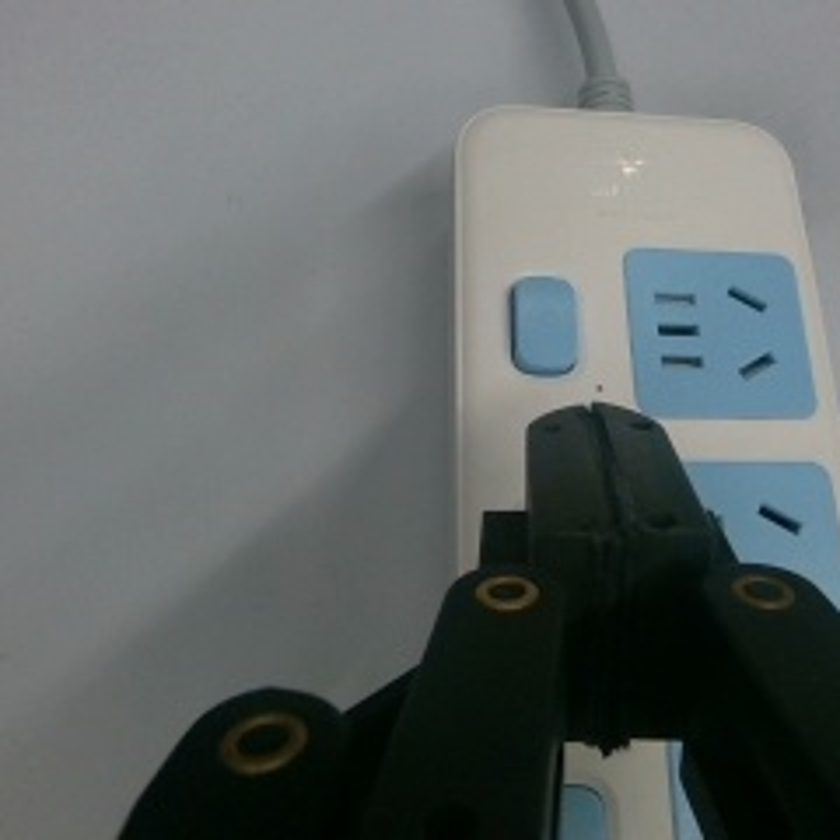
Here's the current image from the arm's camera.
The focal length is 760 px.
Starting from the middle of the photo, should the arm slide right or left to touch the white power strip?
[A] right
[B] left
-> [A] right
Measured horizontally, which side edge of the photo is a shorter distance from the blue switch: right or left?
[A] left
[B] right
-> [B] right
